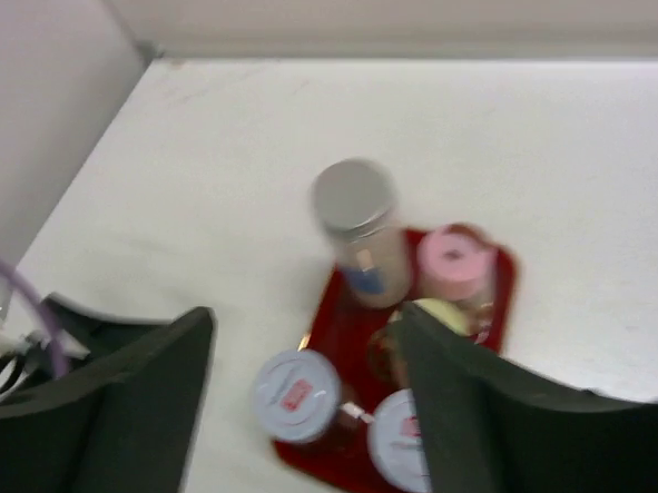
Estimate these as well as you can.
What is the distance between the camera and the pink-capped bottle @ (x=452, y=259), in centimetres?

30.5 cm from the camera.

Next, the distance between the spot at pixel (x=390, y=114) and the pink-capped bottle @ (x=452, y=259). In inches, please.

Just about 11.4 in.

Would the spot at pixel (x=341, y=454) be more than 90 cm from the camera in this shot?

No

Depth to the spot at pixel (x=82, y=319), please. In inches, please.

The camera is 12.4 in from the spot at pixel (x=82, y=319).

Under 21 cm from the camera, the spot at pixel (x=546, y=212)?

No

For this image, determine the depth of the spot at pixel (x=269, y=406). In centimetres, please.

Close to 29.8 cm.

